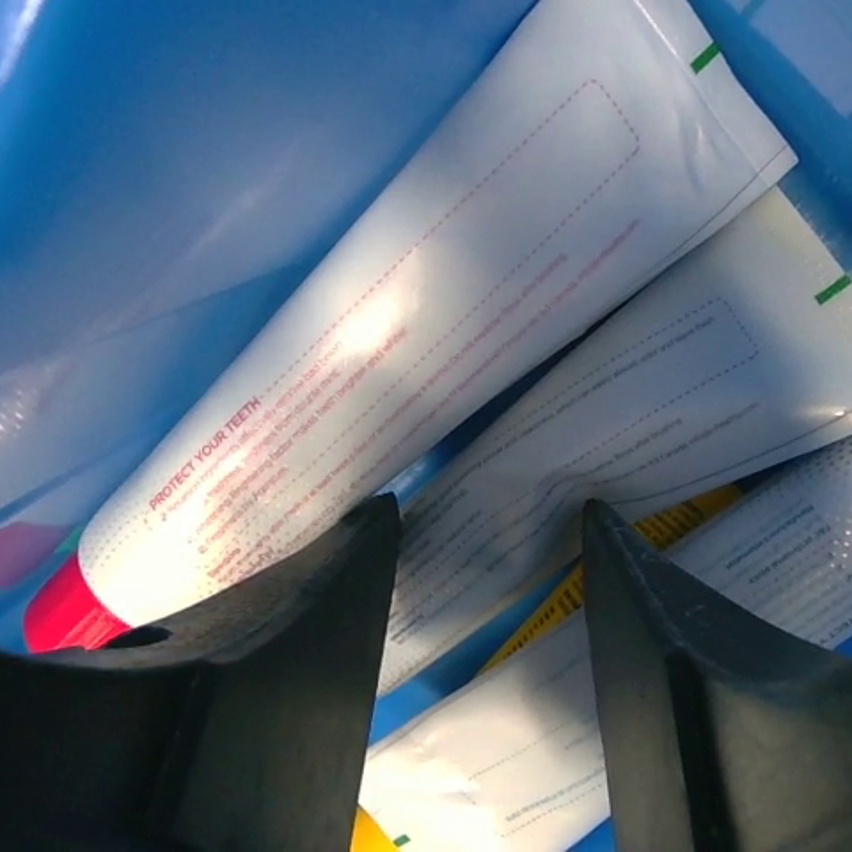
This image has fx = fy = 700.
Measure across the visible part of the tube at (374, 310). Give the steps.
True size ≈ 14.1 cm
Endpoints: (86, 531), (714, 50)
Size in pixels = √((714 - 86)² + (531 - 50)²) = 791 px
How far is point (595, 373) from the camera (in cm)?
13.1
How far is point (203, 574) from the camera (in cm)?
13.1
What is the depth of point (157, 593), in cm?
13.0
